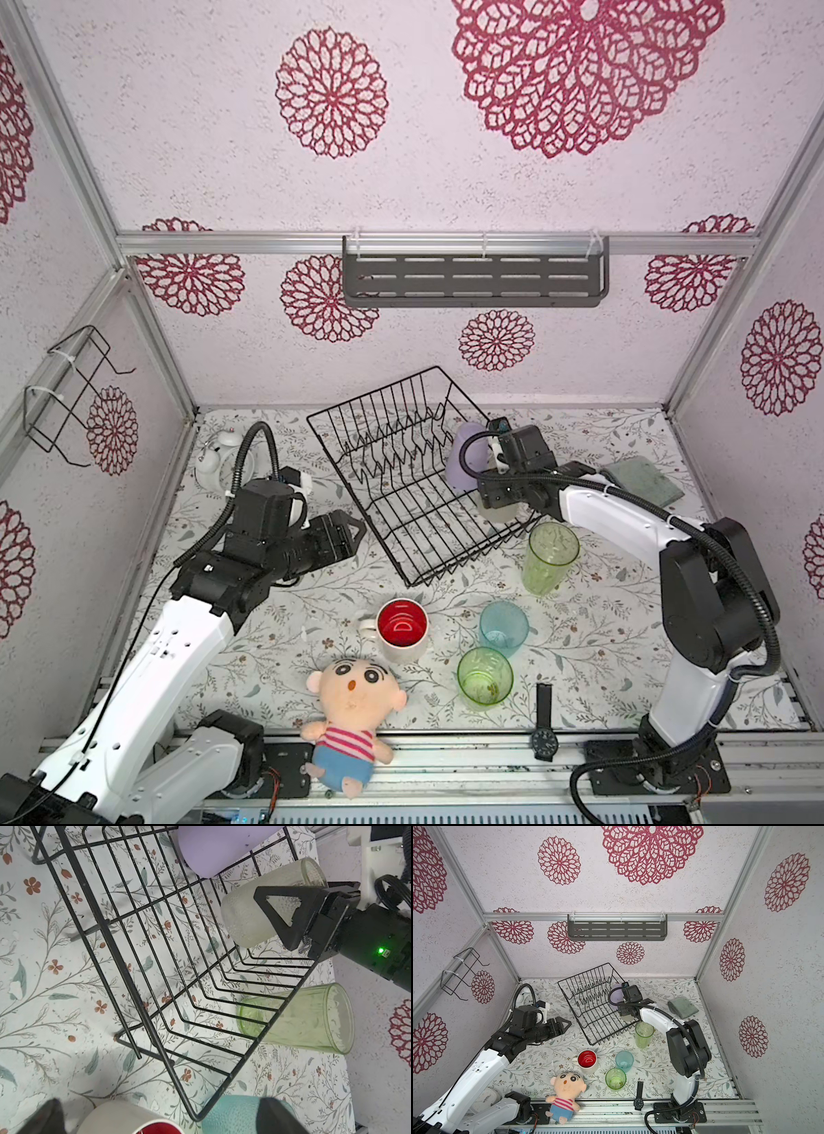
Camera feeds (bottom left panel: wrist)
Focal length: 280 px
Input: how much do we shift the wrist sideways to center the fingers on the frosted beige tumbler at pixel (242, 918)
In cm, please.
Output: right by 10.8 cm
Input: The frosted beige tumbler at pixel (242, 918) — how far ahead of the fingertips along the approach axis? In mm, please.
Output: 289 mm
